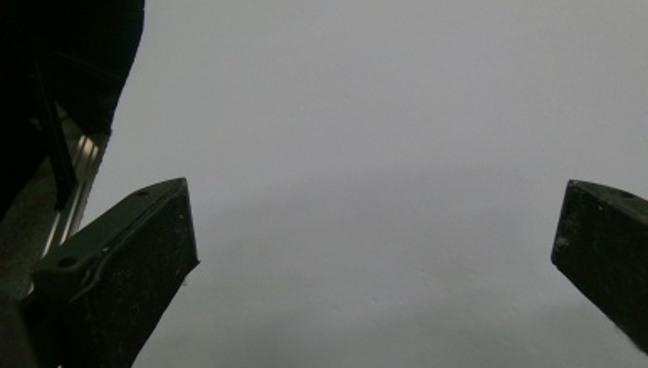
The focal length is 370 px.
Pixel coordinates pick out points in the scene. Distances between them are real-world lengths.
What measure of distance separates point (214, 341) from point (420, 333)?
0.235 ft

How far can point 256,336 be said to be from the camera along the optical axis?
0.13 metres

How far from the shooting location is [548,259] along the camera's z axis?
127 mm

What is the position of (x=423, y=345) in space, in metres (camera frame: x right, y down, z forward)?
(0.033, 0.053, 0.118)

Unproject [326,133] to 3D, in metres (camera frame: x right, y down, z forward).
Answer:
(0.001, -0.025, 0.183)

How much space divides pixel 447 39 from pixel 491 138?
0.274 feet

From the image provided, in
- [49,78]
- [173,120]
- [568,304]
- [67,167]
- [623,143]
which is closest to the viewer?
[568,304]

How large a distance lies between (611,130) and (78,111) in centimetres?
114.4

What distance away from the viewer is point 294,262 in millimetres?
143

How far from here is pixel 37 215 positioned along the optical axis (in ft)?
3.06

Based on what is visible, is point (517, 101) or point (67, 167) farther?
point (67, 167)

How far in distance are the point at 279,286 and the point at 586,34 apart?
21.6cm

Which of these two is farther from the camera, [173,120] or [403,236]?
[173,120]

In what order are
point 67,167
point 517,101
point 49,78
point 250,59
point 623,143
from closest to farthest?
point 623,143, point 517,101, point 250,59, point 49,78, point 67,167

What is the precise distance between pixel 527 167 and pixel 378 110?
0.07 m

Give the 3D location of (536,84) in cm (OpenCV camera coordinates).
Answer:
(10.9, -5.1, 18.2)

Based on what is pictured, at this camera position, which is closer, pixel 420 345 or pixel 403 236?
pixel 420 345

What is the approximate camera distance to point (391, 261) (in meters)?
0.14

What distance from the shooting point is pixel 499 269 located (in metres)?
0.13

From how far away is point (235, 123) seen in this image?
0.20 m

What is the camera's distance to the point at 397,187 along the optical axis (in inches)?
6.19

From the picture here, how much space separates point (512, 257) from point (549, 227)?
0.02 m

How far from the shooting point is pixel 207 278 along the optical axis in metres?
0.14
